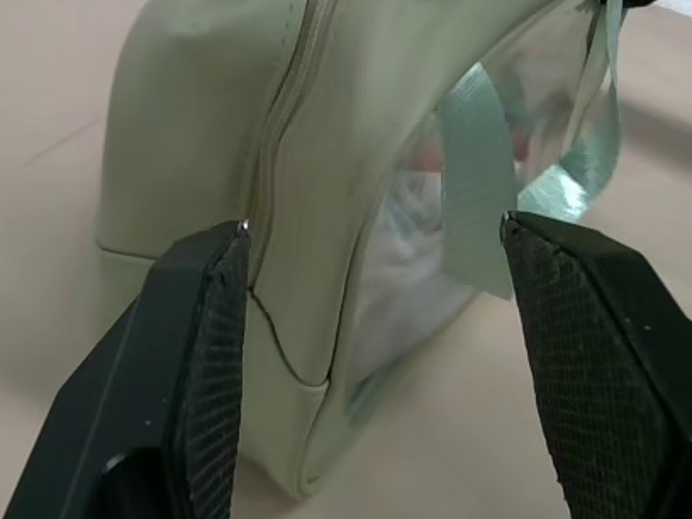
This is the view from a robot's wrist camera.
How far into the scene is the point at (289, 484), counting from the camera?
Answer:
About 211 mm
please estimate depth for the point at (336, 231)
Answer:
About 152 mm
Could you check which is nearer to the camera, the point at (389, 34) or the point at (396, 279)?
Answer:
The point at (389, 34)
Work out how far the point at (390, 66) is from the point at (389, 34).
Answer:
About 8 mm
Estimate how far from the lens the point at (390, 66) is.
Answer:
About 145 mm
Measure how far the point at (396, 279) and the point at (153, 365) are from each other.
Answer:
About 153 mm
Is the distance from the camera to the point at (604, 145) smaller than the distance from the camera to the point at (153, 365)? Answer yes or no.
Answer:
No
